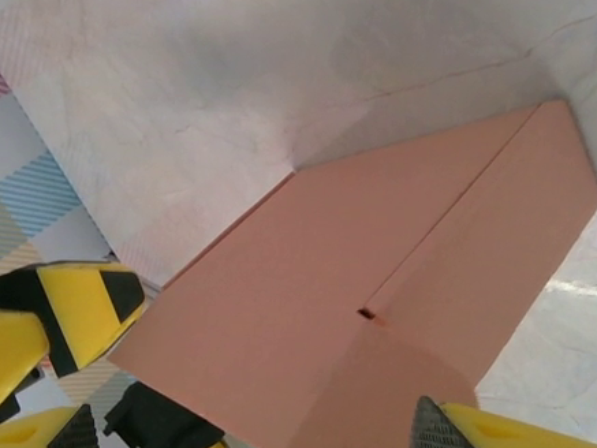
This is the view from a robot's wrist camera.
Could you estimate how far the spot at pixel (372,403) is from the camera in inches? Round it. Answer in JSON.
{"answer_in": 5}

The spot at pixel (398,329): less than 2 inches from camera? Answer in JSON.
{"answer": false}

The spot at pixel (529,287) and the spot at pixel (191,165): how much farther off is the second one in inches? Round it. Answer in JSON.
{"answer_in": 9}

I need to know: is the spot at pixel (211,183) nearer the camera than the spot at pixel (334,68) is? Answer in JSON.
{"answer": false}

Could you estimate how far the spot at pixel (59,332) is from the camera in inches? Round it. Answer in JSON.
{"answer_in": 11}

